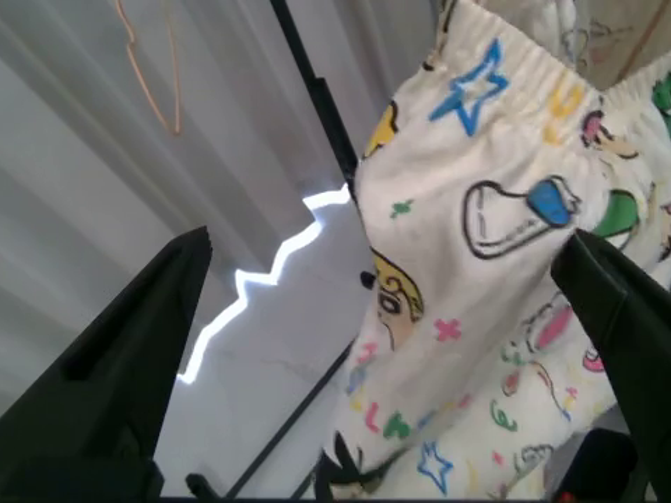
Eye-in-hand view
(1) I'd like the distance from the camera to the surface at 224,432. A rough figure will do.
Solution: 1.23 metres
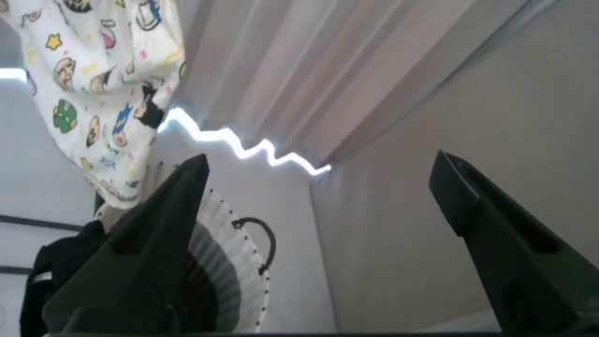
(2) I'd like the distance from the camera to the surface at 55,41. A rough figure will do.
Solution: 0.41 metres
